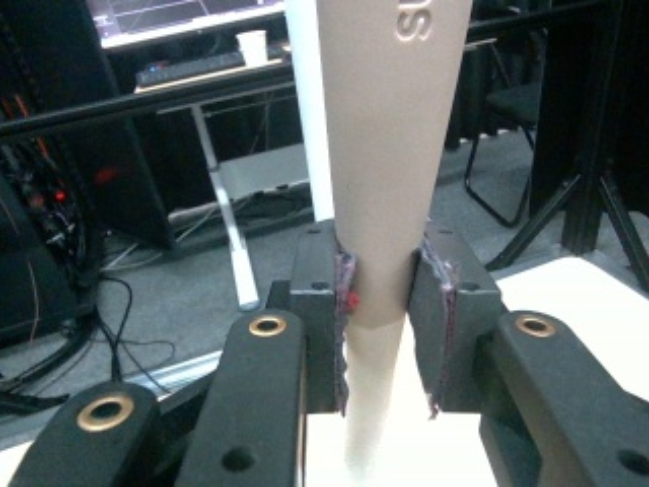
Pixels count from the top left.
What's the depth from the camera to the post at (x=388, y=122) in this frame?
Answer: 70 mm.
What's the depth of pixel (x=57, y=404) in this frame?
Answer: 1233 mm.
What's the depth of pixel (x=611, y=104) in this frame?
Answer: 1210 mm.
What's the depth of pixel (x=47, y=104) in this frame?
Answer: 1607 mm.
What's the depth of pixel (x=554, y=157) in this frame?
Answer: 1405 mm.
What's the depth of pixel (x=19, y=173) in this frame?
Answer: 1477 mm.
